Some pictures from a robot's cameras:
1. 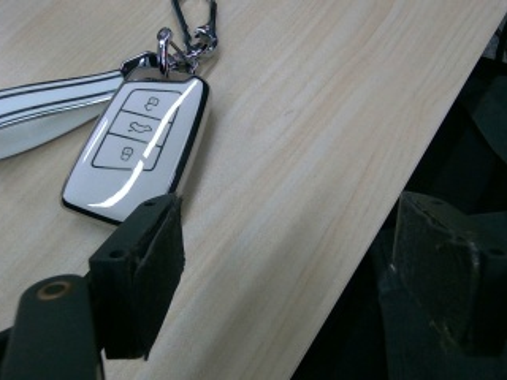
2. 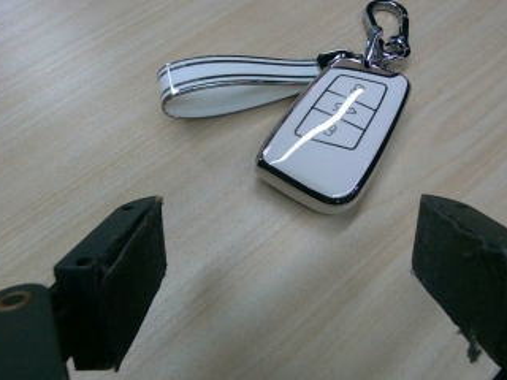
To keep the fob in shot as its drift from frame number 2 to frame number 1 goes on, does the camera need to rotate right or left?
left
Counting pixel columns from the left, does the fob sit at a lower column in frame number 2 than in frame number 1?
no
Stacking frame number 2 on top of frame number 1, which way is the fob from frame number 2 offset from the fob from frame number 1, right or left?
right
